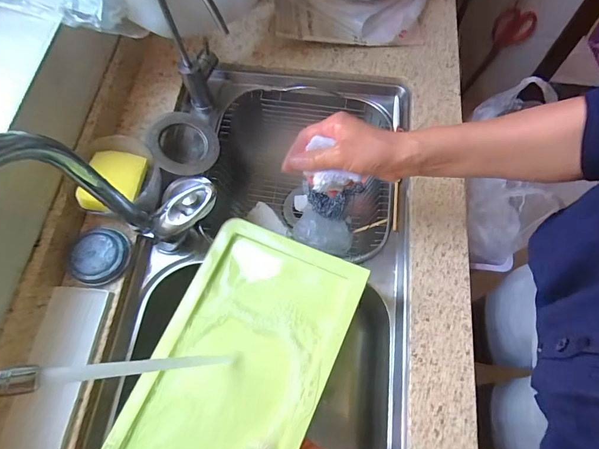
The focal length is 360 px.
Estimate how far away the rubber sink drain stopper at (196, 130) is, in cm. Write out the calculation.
Edge pixels: (145, 143), (219, 143)
Actual size ≈ 12.3 cm
Size in the image = 219 - 145 = 74 px
Distance = focal length * actual size / size in the image = 360 * 12.3 / 74 = 59.8 cm
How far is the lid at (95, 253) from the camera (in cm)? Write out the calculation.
Edge pixels: (67, 257), (130, 257)
Actual size ≈ 9.0 cm
Size in the image = 130 - 67 = 63 px
Distance = focal length * actual size / size in the image = 360 * 9.0 / 63 = 51.4 cm
